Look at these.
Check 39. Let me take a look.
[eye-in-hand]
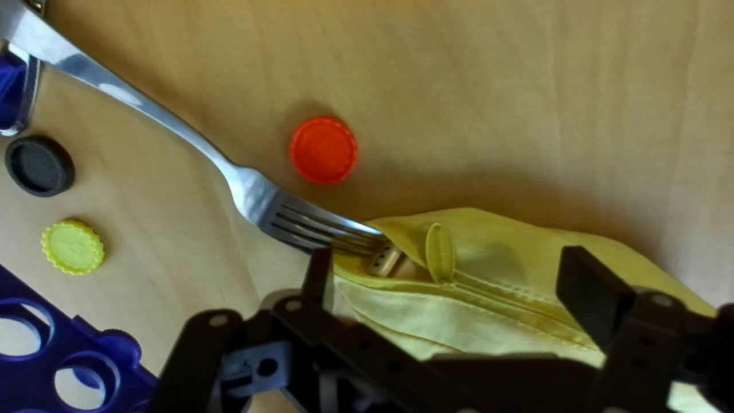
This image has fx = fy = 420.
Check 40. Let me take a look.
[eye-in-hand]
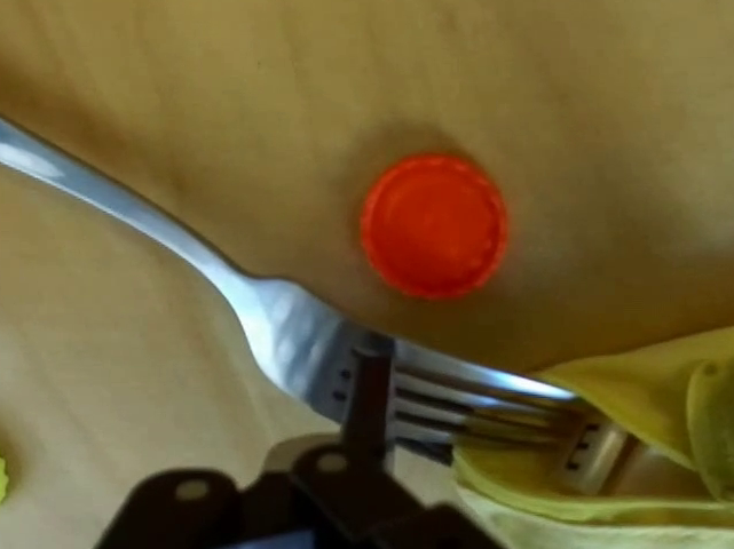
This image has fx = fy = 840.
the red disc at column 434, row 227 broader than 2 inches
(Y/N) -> N.
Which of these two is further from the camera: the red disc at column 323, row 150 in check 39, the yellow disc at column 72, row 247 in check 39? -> yellow disc
